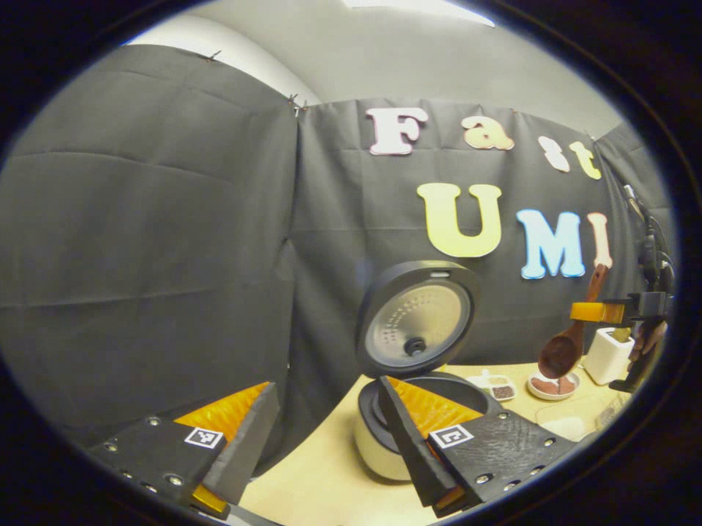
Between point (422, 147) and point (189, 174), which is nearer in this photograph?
point (189, 174)

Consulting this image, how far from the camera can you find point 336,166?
0.97 meters

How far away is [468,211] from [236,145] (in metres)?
0.93

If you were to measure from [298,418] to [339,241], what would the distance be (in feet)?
3.18

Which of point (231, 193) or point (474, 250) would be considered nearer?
point (231, 193)

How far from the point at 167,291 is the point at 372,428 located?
586 millimetres

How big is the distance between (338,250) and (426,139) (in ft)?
2.35

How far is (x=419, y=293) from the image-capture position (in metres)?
0.37

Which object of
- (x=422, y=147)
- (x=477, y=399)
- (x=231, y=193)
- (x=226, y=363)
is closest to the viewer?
(x=477, y=399)

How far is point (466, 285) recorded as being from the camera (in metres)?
0.36

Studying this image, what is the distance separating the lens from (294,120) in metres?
1.02

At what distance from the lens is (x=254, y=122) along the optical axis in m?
0.77

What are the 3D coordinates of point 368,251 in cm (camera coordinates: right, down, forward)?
(6.9, -4.9, 88.8)

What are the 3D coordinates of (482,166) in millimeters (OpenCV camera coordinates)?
(586, -476, 827)

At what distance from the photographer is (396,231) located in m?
0.87

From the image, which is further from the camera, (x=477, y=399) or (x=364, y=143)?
(x=364, y=143)

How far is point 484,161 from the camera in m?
0.83

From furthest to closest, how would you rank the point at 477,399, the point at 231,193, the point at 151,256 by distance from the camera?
the point at 231,193
the point at 151,256
the point at 477,399

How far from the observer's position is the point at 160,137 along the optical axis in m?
0.41

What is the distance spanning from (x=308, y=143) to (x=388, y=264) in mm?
787

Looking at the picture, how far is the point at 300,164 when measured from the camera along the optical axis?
3.324ft

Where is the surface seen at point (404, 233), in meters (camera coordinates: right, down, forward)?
(0.202, -0.127, 0.863)

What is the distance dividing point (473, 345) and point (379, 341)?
2.022 feet
